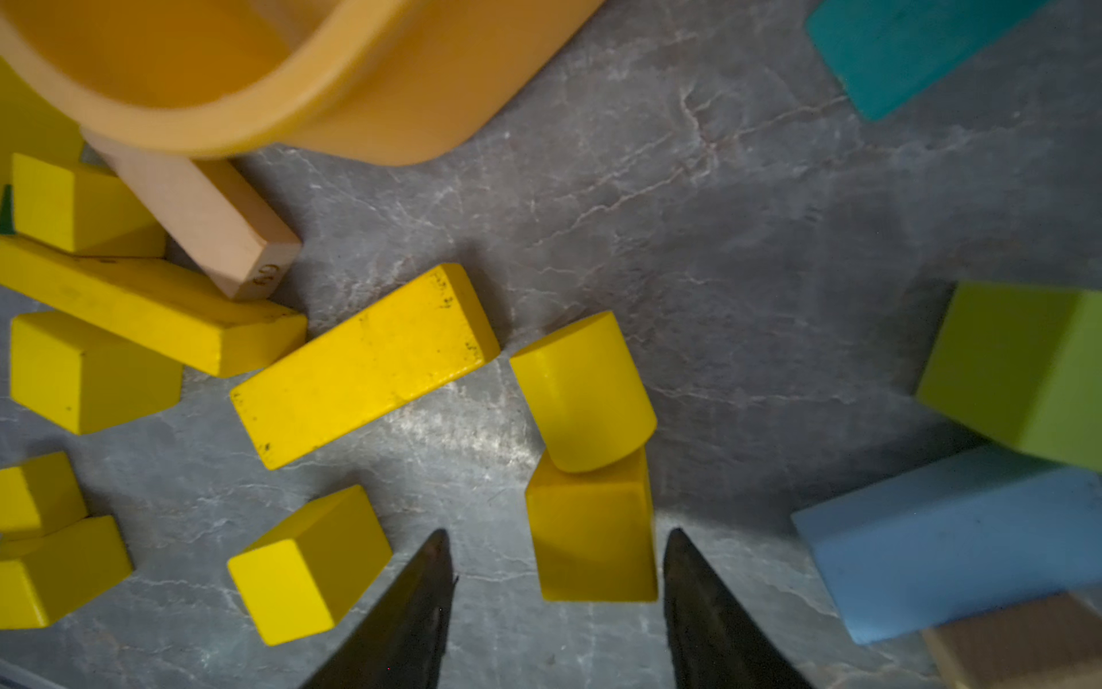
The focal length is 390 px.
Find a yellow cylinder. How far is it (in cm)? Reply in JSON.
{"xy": [581, 391], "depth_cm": 9.2}
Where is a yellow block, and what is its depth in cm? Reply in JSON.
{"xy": [590, 531], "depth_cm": 9.5}
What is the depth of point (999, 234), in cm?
9.4
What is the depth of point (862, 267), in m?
0.101
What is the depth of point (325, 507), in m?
0.134
